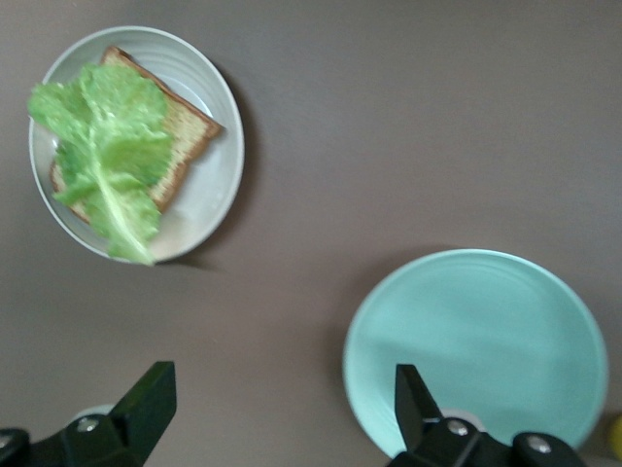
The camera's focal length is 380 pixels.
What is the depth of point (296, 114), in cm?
32.4
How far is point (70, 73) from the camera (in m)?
0.326
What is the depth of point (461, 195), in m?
0.311
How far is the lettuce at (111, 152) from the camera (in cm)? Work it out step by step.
Actual size ≈ 17.0 cm
Edges: (85, 65), (145, 262)
Size in pixels = sqrt((145 - 85)^2 + (262 - 65)^2) = 206 px
Depth = focal length * actual size / size in pixels = 380 * 17.0 / 206 = 31.4 cm
